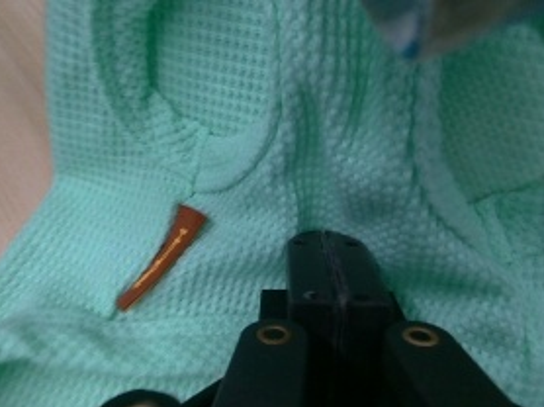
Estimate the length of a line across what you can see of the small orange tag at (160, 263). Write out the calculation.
True size ≈ 2.6 cm
Edges: (131, 307), (196, 210)
Size in pixels = √((196 - 131)² + (307 - 210)²) = 117 px
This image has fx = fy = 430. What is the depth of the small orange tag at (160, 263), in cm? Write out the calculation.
Depth = focal length · true size / size in pixels = 430 · 2.6 / 117 = 9.6 cm
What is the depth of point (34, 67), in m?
0.161
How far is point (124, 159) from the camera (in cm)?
11.4
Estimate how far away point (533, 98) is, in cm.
8.9
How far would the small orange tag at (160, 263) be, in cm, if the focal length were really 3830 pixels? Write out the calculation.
Depth = focal length · true size / size in pixels = 3830 · 2.6 / 117 = 85.1 cm
